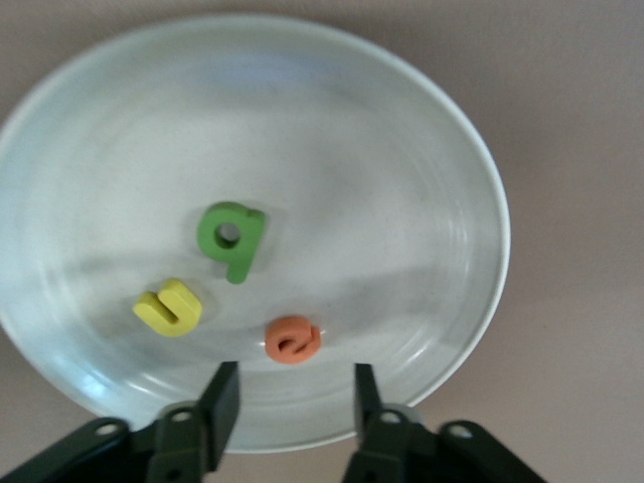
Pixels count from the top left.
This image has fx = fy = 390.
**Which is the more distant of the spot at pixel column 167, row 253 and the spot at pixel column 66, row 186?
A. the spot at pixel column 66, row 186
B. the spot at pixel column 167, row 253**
B

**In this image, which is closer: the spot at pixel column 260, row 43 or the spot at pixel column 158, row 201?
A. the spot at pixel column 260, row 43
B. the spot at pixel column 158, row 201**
A

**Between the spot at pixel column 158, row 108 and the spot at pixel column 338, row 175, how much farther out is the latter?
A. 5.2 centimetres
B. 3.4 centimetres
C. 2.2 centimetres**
C

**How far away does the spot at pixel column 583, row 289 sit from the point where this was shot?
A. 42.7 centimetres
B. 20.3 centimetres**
B

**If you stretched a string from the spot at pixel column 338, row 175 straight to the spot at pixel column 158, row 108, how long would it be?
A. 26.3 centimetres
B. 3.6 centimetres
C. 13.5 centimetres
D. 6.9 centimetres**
D

